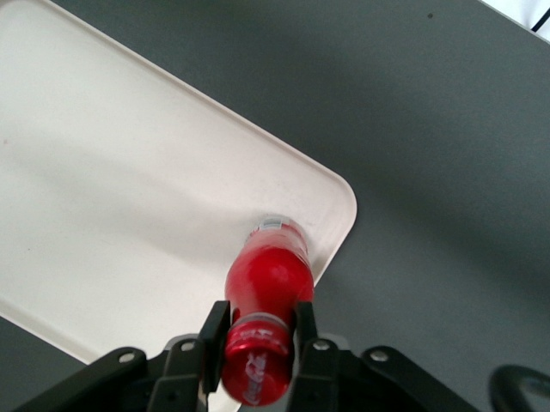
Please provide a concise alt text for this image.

Black gripper holding a red bottle by a pale tray

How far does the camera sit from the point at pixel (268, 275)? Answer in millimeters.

163 millimetres.

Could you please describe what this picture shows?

A black gripper holds a shiny red bottle-shaped object over the edge of a cream-white tray resting on a dark grey surface.

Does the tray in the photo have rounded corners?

Yes, the visible corner of the tray is rounded.

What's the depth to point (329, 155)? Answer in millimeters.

303 millimetres.

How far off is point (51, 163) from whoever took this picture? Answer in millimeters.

301 millimetres.

